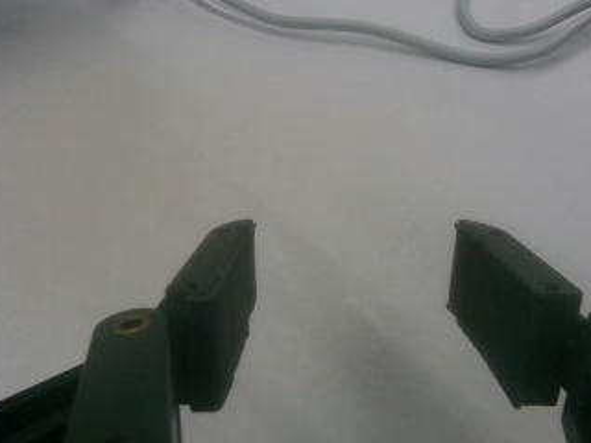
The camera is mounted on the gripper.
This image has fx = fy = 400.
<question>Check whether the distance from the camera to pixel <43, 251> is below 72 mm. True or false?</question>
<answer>False.</answer>
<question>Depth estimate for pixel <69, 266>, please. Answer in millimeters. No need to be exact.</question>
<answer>Around 170 mm.</answer>
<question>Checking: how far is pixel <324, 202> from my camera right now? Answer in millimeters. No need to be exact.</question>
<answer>Around 180 mm.</answer>
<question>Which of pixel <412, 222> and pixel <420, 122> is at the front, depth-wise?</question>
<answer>Pixel <412, 222>.</answer>
